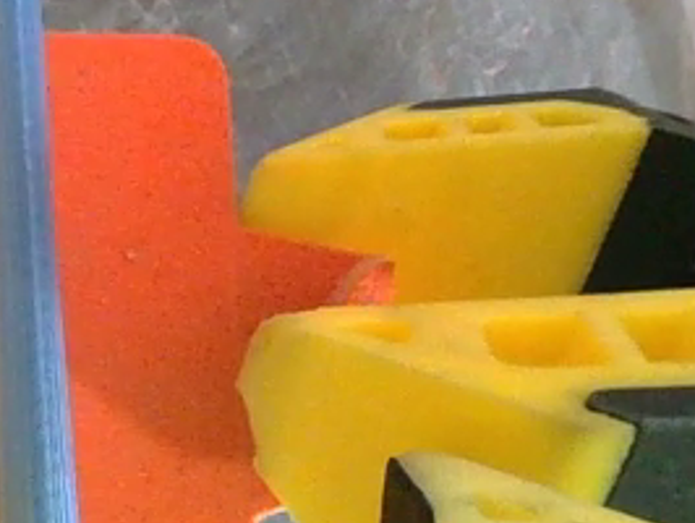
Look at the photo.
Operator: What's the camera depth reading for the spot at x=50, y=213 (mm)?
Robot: 98 mm
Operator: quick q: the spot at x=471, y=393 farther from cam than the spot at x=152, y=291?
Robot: no
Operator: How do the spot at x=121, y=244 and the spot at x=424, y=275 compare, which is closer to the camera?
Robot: the spot at x=121, y=244
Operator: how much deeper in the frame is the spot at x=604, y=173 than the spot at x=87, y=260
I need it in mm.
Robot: 28 mm
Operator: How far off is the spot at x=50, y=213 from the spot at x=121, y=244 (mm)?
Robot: 45 mm
